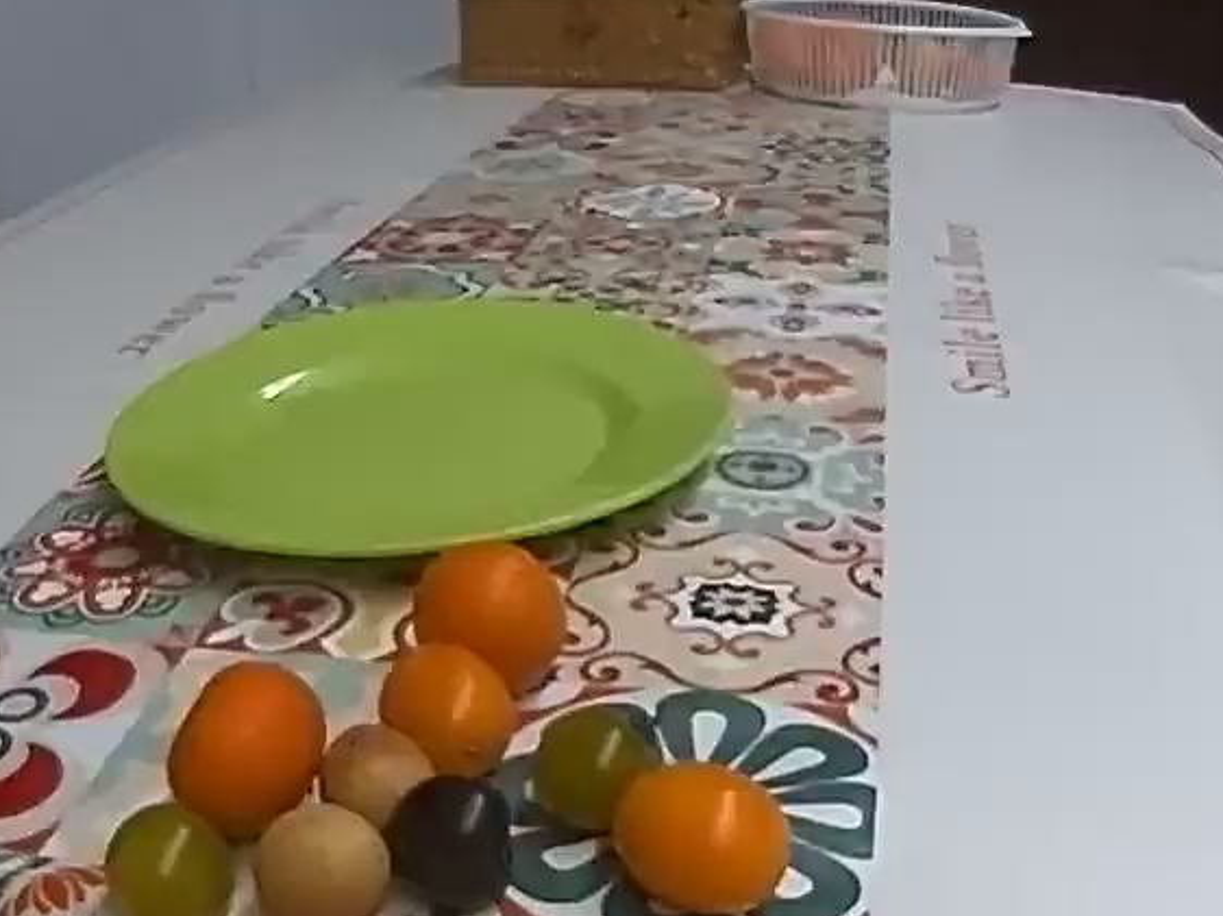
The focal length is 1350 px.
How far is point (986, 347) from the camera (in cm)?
57.7
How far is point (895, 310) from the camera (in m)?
0.61
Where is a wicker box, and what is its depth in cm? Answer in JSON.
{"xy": [529, 29], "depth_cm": 114.4}
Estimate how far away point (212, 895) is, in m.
0.27
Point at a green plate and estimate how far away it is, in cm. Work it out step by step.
Pixel: (410, 423)
Opposite edges: (105, 461), (728, 392)
Apparent size = √((728 − 105)² + (461 − 392)²) = 627 px
Actual size ≈ 22.0 cm
Depth = focal length × actual size / apparent size = 1350 × 22.0 / 627 = 47.4 cm
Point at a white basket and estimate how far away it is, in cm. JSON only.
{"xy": [821, 48], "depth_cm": 108.4}
